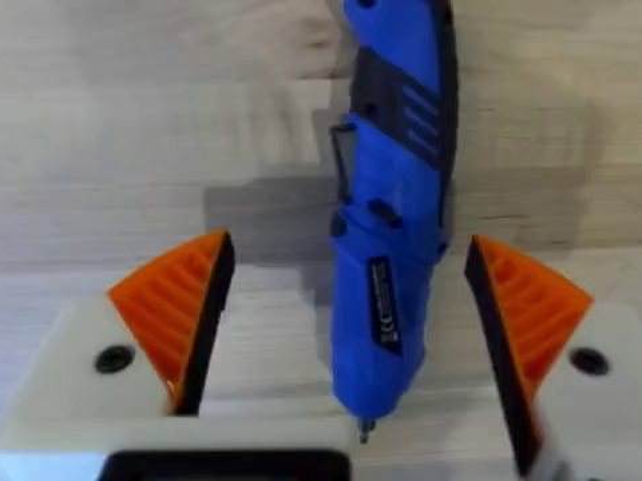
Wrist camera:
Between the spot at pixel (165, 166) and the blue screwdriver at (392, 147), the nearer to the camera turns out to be the blue screwdriver at (392, 147).
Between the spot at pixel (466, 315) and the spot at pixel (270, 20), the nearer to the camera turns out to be the spot at pixel (270, 20).
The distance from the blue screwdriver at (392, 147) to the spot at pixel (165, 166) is 11.6 centimetres.
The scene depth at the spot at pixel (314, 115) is 24.2 centimetres.
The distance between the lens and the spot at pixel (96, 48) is 23.2 centimetres.
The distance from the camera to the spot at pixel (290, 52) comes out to 23.3 centimetres.
